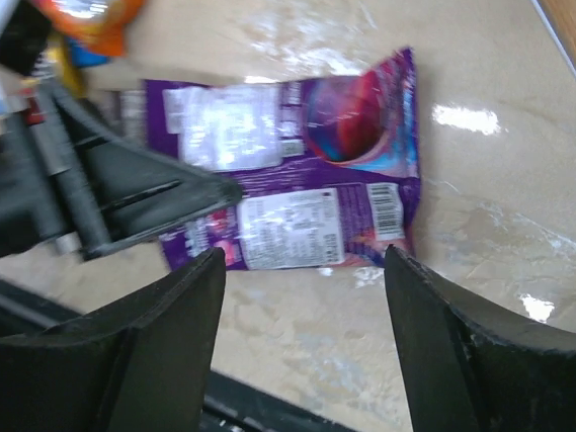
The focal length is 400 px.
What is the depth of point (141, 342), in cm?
7.5
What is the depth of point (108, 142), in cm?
22.3
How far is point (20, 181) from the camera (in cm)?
20.9
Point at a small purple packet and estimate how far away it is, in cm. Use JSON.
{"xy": [320, 151], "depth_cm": 23.4}
